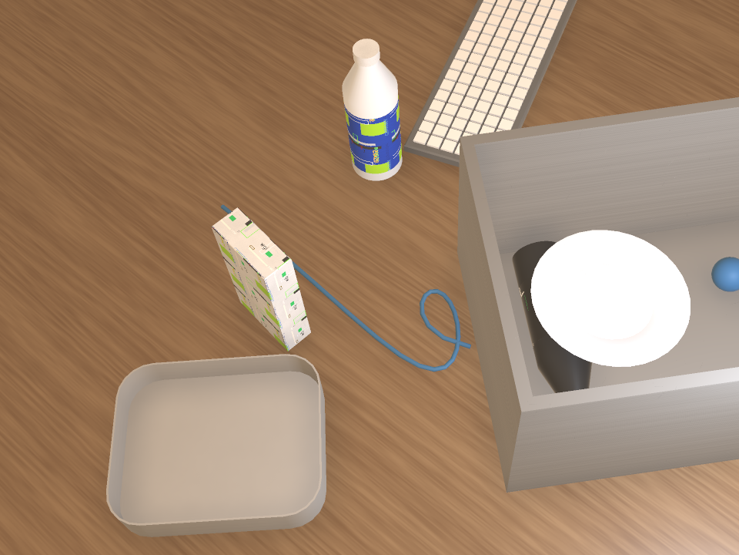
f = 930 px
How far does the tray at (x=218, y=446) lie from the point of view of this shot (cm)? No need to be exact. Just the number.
102

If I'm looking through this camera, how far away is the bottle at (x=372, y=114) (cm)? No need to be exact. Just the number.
108

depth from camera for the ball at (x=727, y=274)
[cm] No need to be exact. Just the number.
104

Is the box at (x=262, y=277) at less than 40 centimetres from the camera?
No

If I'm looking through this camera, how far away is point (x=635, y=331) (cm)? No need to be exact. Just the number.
99

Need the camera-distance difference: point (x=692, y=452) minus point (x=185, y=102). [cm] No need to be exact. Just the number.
-35

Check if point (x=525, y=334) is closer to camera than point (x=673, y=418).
No

